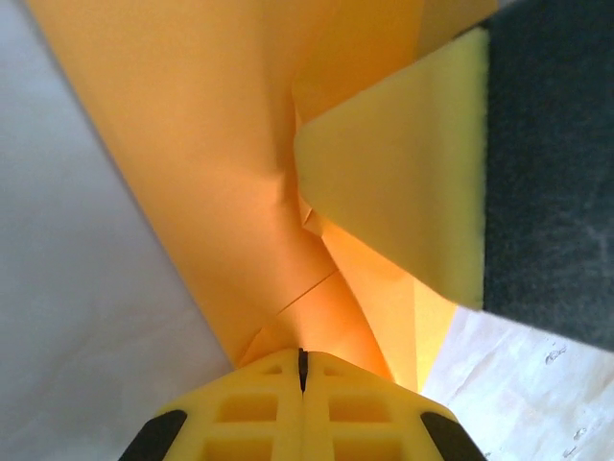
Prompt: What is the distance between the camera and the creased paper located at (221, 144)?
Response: approx. 0.074 m

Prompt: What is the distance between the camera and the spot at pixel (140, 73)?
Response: approx. 0.065 m

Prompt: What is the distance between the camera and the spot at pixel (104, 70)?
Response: approx. 0.063 m

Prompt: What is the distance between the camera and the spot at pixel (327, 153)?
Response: approx. 0.065 m

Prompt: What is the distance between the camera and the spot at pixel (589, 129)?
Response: approx. 0.038 m

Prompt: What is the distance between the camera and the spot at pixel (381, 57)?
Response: approx. 0.078 m

